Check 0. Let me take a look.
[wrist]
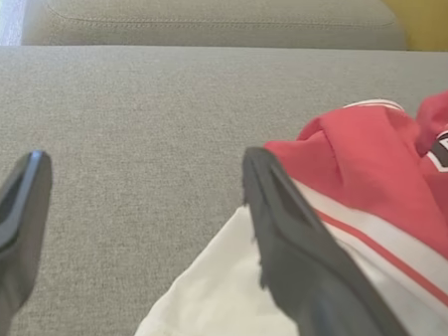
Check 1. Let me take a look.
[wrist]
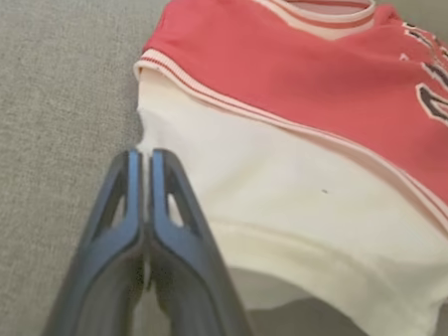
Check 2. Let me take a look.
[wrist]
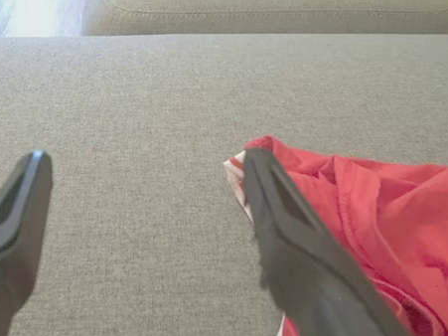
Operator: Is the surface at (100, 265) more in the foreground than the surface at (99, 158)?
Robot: Yes
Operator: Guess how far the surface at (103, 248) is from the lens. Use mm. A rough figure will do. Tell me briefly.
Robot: Looks like 255 mm.
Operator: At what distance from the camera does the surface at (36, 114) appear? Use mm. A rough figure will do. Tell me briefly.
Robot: Roughly 341 mm.
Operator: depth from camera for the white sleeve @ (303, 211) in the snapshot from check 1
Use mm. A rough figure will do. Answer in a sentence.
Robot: It's roughly 168 mm from the lens.
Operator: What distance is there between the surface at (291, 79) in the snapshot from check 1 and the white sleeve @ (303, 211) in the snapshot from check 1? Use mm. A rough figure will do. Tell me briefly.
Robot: Looks like 76 mm.
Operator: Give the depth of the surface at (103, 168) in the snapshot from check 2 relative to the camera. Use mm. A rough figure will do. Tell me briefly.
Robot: Around 300 mm.
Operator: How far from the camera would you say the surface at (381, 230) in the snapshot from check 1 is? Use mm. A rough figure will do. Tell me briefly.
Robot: Approximately 176 mm.
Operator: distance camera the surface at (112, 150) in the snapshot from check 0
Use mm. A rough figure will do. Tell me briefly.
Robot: About 312 mm.
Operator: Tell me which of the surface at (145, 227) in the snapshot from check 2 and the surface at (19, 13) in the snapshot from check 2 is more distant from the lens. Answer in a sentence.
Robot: It would be the surface at (19, 13) in the snapshot from check 2.
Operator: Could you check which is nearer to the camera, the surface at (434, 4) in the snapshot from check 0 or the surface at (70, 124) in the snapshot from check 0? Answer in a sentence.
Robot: The surface at (70, 124) in the snapshot from check 0 is closest.
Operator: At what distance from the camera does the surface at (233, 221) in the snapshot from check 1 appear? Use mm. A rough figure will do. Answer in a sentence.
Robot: I'd say 153 mm.
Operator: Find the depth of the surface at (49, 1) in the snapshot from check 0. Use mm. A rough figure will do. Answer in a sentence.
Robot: The depth is 628 mm.
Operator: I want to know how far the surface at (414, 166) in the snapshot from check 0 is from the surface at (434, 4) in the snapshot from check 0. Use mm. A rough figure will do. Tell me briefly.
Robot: About 628 mm apart.
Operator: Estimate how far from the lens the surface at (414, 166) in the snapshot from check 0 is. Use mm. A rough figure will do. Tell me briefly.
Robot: 234 mm or so.
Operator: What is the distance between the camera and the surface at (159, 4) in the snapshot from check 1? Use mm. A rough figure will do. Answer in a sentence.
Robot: I'd estimate 266 mm.
